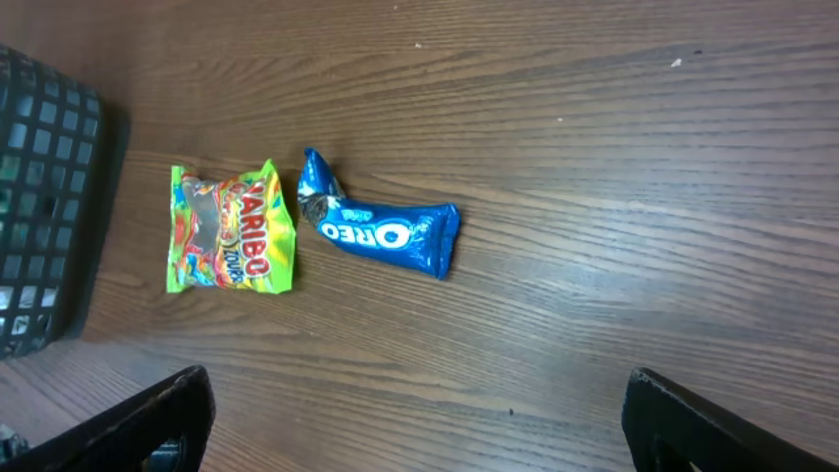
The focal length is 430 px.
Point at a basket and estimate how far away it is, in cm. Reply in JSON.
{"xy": [62, 129], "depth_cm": 49.7}
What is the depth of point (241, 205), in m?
0.413
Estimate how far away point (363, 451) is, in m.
0.374
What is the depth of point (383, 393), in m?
0.373
